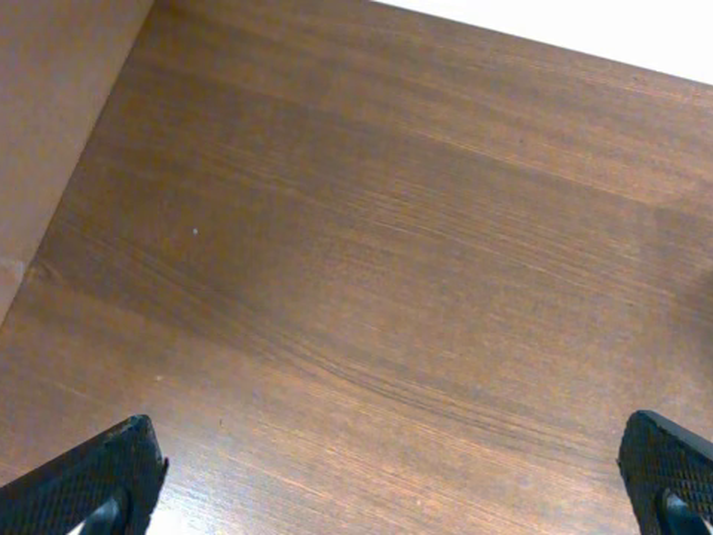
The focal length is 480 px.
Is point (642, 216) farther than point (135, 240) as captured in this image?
No

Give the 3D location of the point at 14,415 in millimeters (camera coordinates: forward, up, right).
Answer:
(535, -156, -359)

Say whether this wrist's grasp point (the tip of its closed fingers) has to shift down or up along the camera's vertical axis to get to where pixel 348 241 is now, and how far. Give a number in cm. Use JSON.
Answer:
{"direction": "up", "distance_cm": 6.1}

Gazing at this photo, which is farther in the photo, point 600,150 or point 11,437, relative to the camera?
point 11,437

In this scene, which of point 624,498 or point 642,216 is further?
point 642,216

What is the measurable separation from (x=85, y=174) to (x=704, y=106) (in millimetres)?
687

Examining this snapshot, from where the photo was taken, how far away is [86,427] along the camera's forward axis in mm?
519

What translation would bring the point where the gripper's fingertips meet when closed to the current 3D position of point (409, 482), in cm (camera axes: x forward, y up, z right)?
(35.9, -17.0, 4.3)

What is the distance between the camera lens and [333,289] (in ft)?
1.651

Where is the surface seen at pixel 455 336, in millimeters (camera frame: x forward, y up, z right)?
(473, -68, 98)

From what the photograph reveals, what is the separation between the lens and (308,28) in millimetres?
571

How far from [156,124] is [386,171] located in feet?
0.911

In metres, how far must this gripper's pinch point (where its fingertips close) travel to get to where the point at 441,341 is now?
0.389

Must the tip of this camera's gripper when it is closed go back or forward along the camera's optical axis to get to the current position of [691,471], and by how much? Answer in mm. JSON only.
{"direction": "back", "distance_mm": 25}

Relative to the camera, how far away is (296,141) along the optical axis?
54.4 cm

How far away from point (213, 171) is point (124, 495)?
1.654 feet

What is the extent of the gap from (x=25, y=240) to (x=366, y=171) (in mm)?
376

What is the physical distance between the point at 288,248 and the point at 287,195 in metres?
0.060

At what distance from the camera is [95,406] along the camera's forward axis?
522 millimetres

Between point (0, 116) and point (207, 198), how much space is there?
0.637 ft

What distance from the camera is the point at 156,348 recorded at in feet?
1.716

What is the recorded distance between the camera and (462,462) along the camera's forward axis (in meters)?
0.448

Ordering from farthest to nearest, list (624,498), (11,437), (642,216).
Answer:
(11,437) → (642,216) → (624,498)

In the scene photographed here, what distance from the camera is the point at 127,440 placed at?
87 mm

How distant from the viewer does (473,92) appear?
0.520 metres

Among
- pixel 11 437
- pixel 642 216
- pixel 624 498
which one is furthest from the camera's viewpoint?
pixel 11 437

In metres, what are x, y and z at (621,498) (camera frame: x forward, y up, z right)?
(0.418, -0.211, 0.242)
